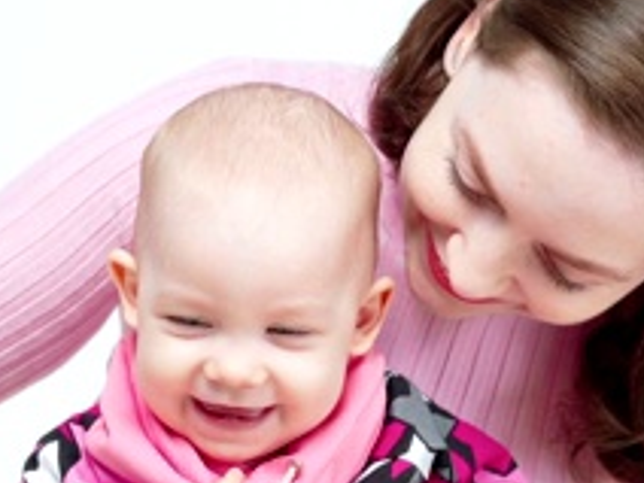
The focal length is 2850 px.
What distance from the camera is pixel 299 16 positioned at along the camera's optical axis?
179 inches

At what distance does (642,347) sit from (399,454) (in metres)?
0.38

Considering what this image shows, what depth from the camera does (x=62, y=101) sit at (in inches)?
175

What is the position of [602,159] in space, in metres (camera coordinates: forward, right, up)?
(2.21, 0.22, 0.06)

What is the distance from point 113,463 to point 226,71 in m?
0.50

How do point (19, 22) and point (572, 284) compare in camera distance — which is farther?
point (19, 22)

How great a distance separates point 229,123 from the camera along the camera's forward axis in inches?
84.7

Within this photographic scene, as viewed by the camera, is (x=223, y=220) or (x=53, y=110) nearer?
(x=223, y=220)

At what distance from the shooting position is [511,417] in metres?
2.57

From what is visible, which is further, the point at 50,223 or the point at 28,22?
the point at 28,22

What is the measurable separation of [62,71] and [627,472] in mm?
2118

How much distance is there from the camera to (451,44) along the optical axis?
2.42 meters

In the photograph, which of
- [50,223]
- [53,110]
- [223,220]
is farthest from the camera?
[53,110]

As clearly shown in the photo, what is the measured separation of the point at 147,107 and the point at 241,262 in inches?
18.5

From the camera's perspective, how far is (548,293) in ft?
7.48

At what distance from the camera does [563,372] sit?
259 centimetres

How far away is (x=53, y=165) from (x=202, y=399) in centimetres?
45

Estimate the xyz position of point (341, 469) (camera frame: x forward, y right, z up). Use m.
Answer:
(2.18, 0.02, -0.17)

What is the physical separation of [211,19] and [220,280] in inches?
98.6

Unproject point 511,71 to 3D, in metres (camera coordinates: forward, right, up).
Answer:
(2.26, 0.15, 0.13)

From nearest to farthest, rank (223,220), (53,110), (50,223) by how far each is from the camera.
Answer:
1. (223,220)
2. (50,223)
3. (53,110)

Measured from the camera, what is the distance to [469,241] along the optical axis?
7.35ft

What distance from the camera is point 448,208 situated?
225 cm
